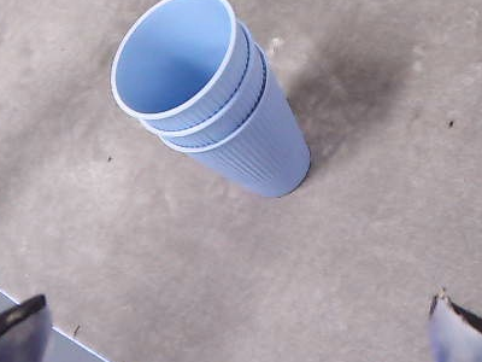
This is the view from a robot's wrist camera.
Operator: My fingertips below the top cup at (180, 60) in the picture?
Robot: Yes.
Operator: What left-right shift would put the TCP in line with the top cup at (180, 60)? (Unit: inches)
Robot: That's 1.5 inches to the left.
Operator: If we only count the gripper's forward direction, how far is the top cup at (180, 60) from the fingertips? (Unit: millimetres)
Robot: 235 millimetres or so.
